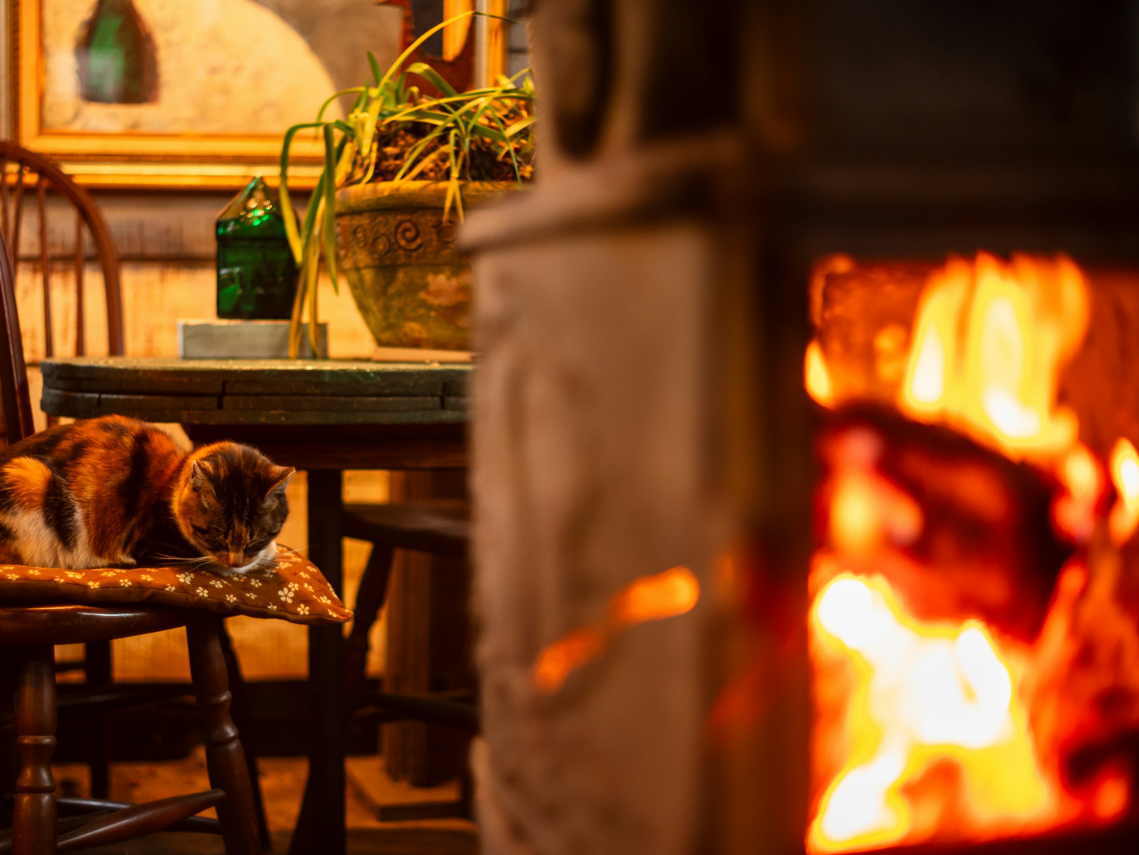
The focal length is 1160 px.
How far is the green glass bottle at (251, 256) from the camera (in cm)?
178.8
